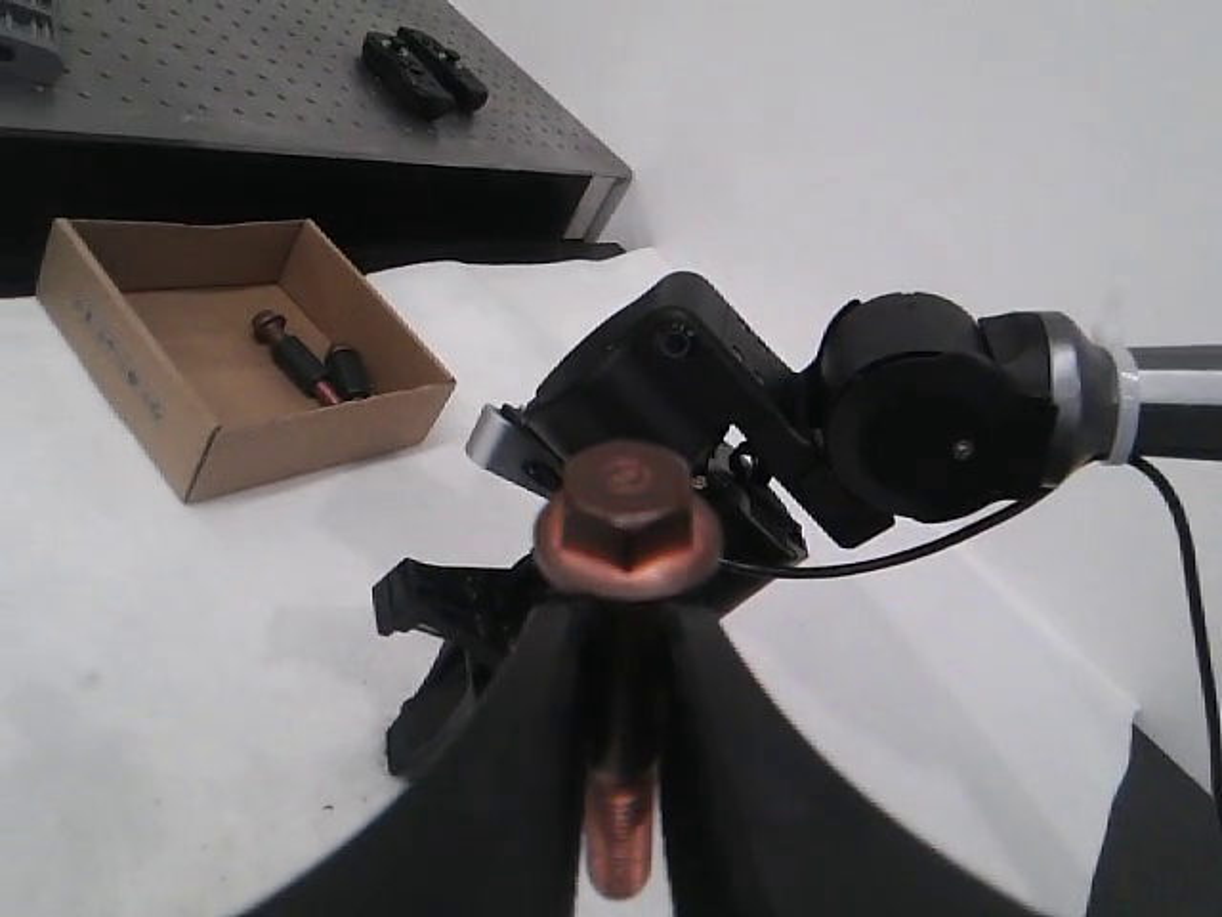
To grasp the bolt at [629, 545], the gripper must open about 19 millimetres.
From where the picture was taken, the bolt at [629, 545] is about 93 millimetres away.
